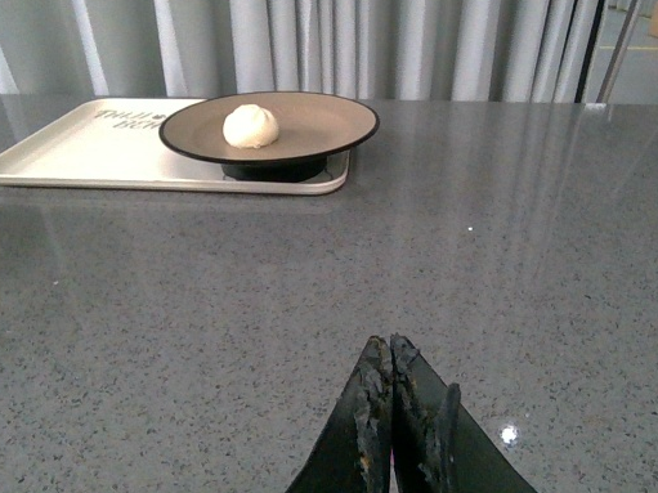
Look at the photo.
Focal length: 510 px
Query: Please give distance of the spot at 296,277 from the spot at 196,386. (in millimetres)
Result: ~119 mm
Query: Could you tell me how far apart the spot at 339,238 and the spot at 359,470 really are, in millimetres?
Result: About 369 mm.
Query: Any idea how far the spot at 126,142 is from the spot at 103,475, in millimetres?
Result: Just about 461 mm.
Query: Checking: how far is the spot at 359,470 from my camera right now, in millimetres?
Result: Maybe 65 mm.
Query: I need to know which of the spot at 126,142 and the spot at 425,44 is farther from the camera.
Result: The spot at 425,44 is further away.
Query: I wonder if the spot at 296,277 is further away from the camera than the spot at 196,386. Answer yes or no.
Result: yes
